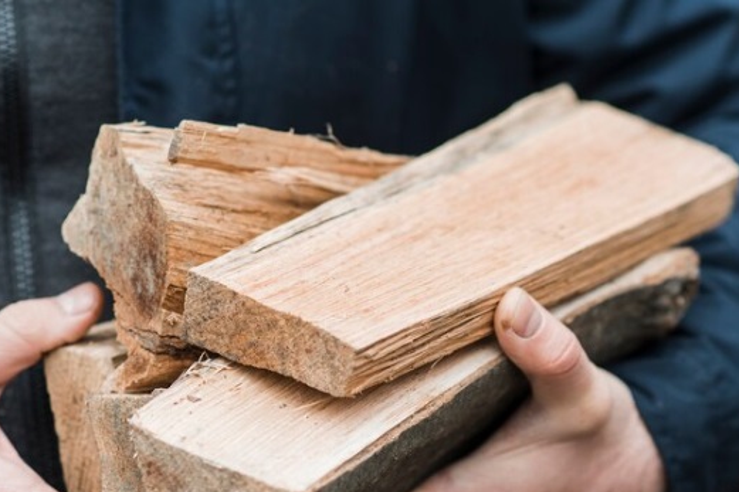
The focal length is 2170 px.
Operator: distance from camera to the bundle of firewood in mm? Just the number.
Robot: 743
